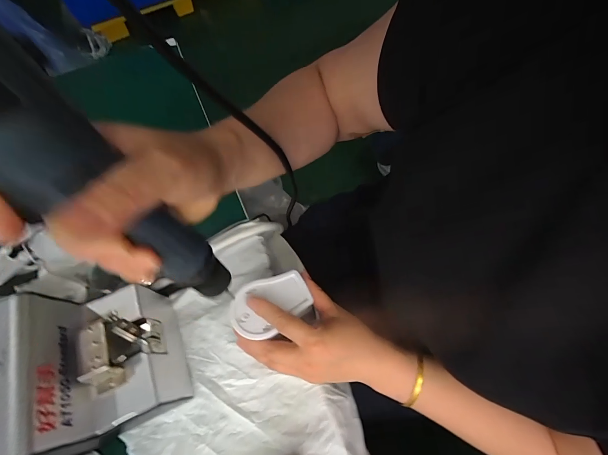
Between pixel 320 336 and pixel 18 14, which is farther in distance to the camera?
pixel 18 14

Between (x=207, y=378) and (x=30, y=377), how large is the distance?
16.2cm

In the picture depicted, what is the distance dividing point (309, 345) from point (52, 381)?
8.49 inches

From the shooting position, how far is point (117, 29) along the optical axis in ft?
5.367

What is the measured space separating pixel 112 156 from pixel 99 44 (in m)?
2.126

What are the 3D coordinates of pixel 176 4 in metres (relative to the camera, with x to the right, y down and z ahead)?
(-0.757, -1.327, 1.687)

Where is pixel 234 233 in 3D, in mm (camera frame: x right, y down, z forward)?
(-99, 8, 401)

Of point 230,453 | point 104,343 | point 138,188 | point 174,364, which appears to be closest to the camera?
point 138,188

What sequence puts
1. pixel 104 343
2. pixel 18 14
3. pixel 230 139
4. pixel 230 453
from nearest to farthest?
pixel 230 139 → pixel 104 343 → pixel 230 453 → pixel 18 14

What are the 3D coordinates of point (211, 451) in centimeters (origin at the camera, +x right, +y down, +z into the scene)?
(-9.7, 23.6, 29.9)

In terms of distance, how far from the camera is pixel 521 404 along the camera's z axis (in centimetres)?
22.0

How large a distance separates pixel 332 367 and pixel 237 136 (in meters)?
0.234

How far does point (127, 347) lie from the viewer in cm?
28.0

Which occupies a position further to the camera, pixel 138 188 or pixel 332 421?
pixel 332 421

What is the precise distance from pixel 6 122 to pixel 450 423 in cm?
41.2

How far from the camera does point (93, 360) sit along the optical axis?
0.823ft

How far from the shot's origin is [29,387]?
213 millimetres

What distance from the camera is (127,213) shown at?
133 millimetres

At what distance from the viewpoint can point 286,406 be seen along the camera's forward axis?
12.36 inches

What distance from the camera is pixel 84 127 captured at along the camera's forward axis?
0.131 m

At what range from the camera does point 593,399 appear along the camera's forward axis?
0.182 metres

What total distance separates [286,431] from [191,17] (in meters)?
2.263
